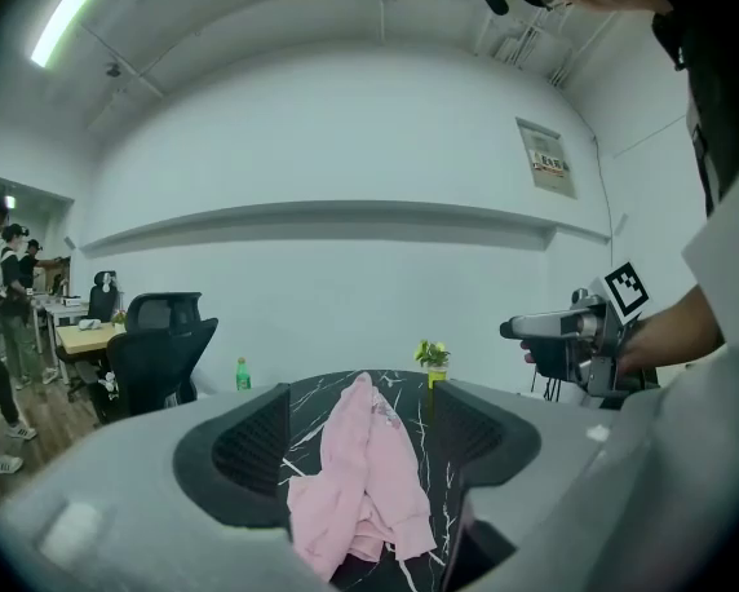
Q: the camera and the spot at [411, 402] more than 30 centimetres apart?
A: Yes.
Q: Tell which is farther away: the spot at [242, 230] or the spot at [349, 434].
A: The spot at [242, 230].
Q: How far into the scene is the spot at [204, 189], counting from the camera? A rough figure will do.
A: Approx. 86 centimetres.
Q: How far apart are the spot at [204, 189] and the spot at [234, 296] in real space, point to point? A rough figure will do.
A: Approx. 70 centimetres.
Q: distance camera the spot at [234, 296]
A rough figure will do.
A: Approx. 102 centimetres.
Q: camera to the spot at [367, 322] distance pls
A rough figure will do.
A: Approx. 102 centimetres.
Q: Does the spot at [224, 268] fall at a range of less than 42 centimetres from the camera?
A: No.
